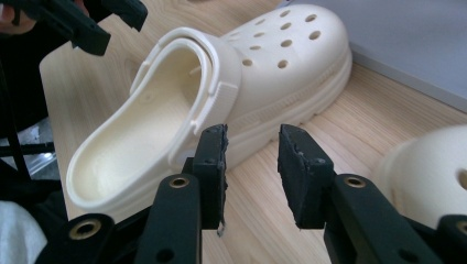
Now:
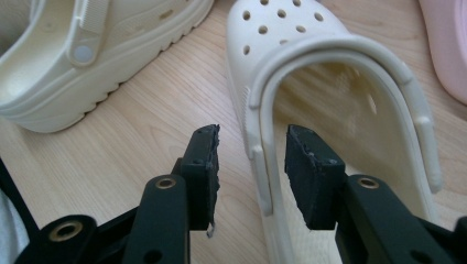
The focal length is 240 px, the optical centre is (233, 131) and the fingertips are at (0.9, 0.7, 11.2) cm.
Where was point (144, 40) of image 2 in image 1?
[259, 131]
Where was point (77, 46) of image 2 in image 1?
[183, 151]
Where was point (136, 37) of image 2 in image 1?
[248, 131]
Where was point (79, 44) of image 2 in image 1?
[186, 149]
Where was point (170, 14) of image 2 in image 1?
[294, 103]
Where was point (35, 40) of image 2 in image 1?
[130, 114]
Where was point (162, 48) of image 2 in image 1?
[272, 139]
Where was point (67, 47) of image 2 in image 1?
[171, 152]
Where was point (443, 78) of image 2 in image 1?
out of view
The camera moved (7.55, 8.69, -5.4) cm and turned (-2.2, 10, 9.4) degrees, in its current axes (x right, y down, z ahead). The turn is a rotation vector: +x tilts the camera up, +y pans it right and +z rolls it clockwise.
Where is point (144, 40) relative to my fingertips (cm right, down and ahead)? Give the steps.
Match in image 1: (259, 131)
Lens distortion: small
Without the rotation = (259, 131) rotated by (2.2, -10, -9.4) degrees = (216, 121)
Parallax in y = 121 − 40 = 81 px
Pixels from centre = 121 − 131 = -10 px
Depth = (focal length × move down − pixels from centre × move ahead) / parallax = (240 × 8.69 − (-10) × (-5.4)) / 81 = (2085.6 − 54) / 81 = 2031.6 / 81 = 25.1 cm
Right of the camera ≈ -9.3 cm
Down from the camera ≈ -9.7 cm
Offset = (right, down, depth) − fingertips = (-9.3, -9.7, 25.1) − (0.9, 0.7, 11.2) = (-10.2, -10.4, 13.9) cm
Between the fingers? no
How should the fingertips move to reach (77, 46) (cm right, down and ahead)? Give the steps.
Match in image 1: (183, 151)
Lens distortion: small
Without the rotation = (183, 151) rotated by (2.2, -10, -9.4) degrees = (141, 154)
Parallax in y = 154 − 46 = 108 px
Pixels from centre = 154 − 131 = 23 px
Depth = (focal length × move down − pixels from centre × move ahead) / parallax = (240 × 8.69 − 23 × (-5.4)) / 108 = (2085.6 − (-124.2)) / 108 = 2209.8 / 108 = 20.5 cm
Right of the camera = (x − centre x) × depth / focal length = (77 − 233) × 20.5 / 240 = -13.3 cm
Down from the camera = (y − centre y) × depth / focal length = (46 − 131) × 20.5 / 240 = -7.3 cm
Offset = (right, down, depth) − fingertips = (-13.3, -7.3, 20.5) − (0.9, 0.7, 11.2) = (-14.2, -8.0, 9.3) cm
Between the fingers? no
